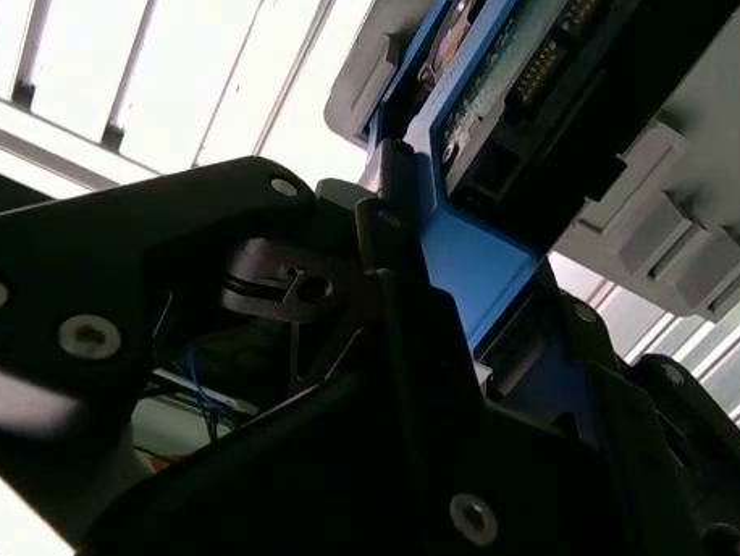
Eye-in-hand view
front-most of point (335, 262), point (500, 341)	Point (335, 262).
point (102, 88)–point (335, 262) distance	0.22 m.
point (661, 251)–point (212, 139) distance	0.20 m.
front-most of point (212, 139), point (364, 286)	Point (364, 286).
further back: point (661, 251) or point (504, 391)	Point (661, 251).
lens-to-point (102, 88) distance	0.27 m.
